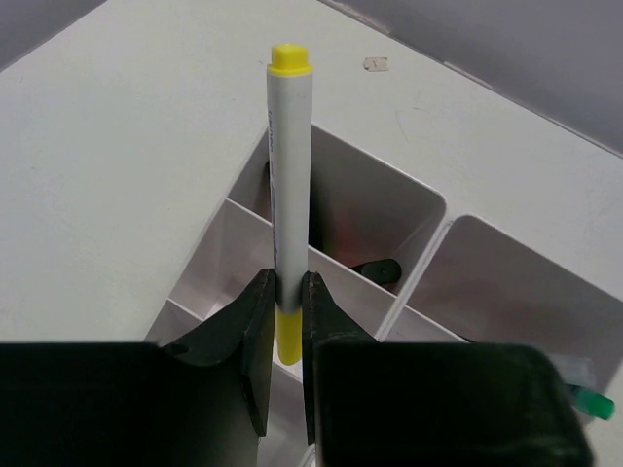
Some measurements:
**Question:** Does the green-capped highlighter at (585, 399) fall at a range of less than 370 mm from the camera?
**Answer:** yes

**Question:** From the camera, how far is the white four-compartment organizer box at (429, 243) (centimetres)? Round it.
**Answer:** 17 cm

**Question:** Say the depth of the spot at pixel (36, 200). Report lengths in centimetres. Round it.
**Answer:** 28 cm

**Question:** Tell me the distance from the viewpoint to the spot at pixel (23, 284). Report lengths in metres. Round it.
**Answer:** 0.26 m

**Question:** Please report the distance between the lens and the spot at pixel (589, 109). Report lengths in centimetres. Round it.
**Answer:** 42 cm

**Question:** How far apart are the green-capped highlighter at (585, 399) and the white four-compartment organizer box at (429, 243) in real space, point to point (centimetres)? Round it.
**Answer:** 9 cm

